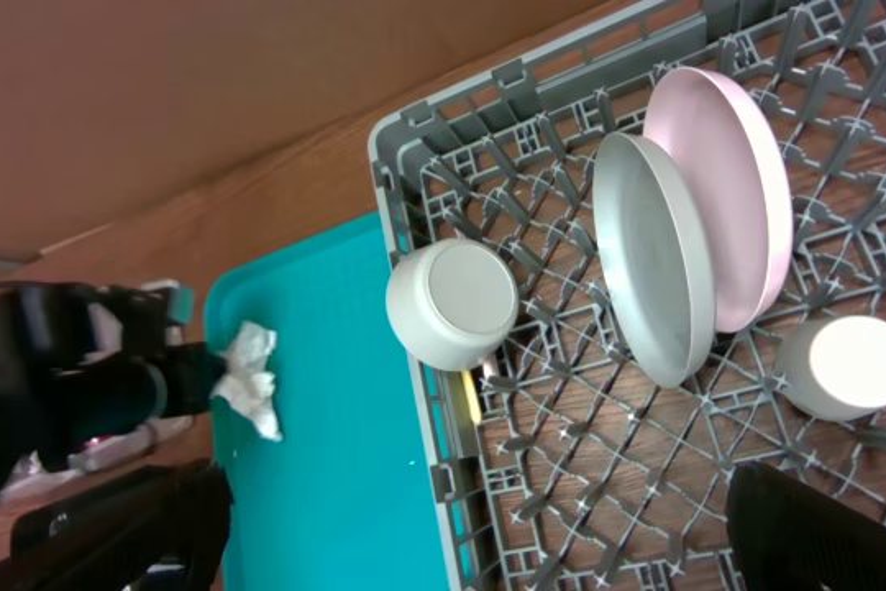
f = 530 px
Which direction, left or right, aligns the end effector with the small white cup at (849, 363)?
right
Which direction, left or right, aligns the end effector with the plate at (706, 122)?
right
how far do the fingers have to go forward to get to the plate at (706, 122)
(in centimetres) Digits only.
31.1
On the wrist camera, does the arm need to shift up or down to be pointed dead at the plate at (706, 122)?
up
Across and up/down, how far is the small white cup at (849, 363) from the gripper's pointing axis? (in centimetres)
right: 22.9 and down: 10.5
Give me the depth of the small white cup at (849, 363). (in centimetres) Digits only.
32.7
